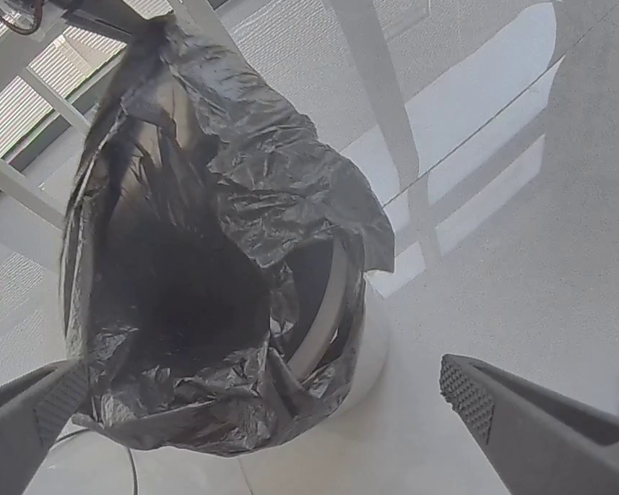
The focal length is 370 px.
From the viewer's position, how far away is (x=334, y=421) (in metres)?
0.391

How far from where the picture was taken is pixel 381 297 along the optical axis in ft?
1.409

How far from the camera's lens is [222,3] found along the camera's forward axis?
0.958 metres

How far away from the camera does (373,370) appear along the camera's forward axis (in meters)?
0.393

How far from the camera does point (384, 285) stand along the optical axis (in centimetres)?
43.4
